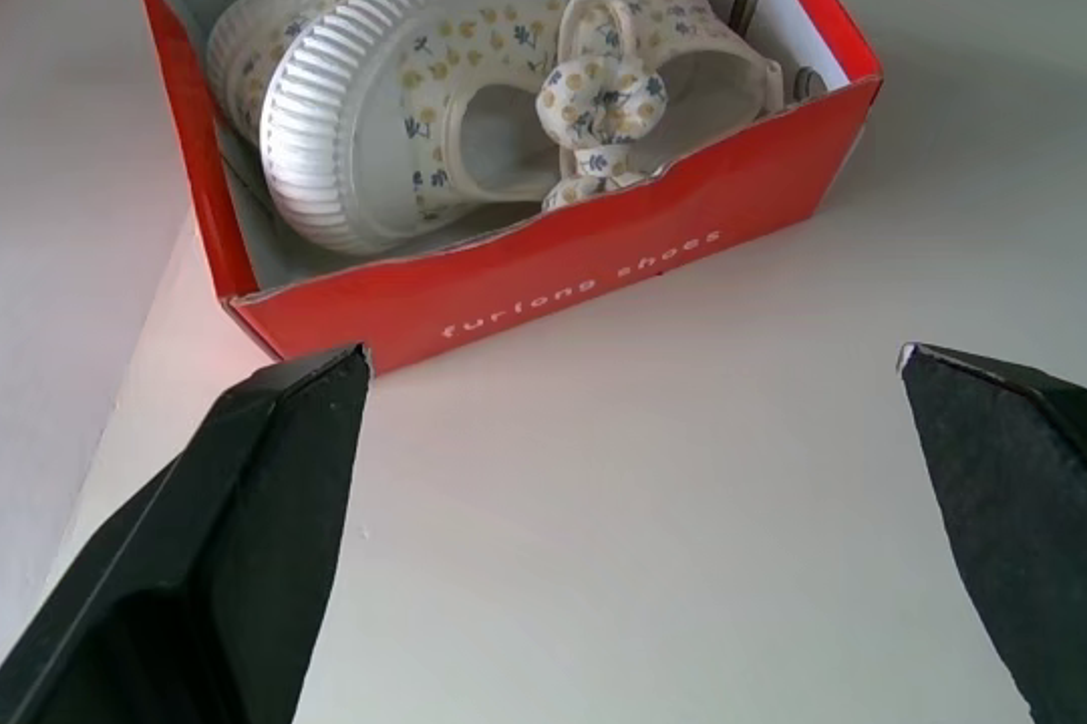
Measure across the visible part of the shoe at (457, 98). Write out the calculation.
Physical size ≈ 14.2 cm
Edge pixels: (263, 150), (726, 28)
Size in the image = √((726 - 263)² + (150 - 28)²) = 479 px
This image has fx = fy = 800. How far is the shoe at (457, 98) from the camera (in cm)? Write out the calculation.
Distance from the camera = focal length × physical size / size in the image = 800 × 14.2 / 479 = 23.7 cm
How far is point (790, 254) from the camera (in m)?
0.272
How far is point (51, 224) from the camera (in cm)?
26.9
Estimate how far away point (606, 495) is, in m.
0.245
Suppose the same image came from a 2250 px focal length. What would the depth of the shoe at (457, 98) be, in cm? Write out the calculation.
Distance from the camera = focal length × physical size / size in the image = 2250 × 14.2 / 479 = 66.7 cm
